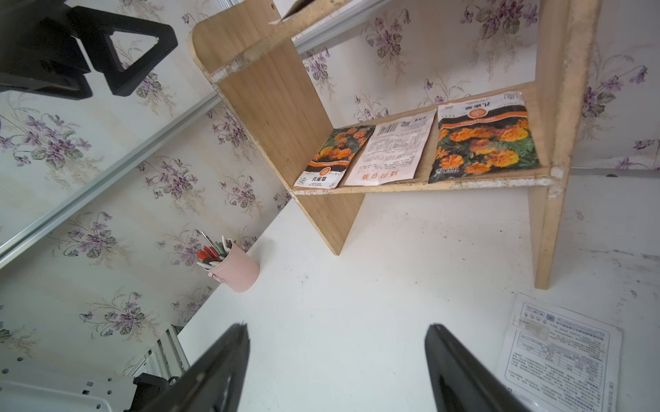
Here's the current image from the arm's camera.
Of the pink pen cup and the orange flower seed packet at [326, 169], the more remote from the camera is the pink pen cup.
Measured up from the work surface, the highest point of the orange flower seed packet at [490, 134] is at 22.3 cm.
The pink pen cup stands 10.5 cm high.
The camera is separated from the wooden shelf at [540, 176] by 23.4 cm.
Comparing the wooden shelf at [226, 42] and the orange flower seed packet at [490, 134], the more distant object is the wooden shelf.
